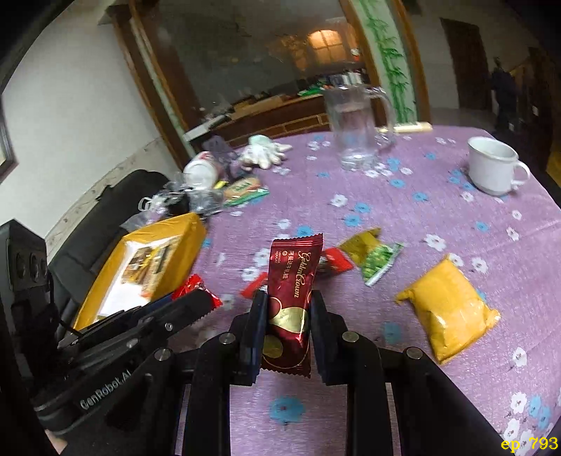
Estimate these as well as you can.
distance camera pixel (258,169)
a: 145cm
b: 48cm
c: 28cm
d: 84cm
b

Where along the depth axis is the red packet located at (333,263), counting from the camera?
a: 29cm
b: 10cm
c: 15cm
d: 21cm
d

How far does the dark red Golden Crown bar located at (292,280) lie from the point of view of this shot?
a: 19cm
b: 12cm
b

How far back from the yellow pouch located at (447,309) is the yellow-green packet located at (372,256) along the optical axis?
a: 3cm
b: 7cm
b

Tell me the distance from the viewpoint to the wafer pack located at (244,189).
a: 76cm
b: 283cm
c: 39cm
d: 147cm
c

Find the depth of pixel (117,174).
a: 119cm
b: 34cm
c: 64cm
a

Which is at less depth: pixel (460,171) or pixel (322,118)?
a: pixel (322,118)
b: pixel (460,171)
b

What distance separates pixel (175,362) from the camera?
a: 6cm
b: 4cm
a

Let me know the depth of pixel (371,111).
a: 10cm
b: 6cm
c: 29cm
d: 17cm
c

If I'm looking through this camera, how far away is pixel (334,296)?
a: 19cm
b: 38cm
a

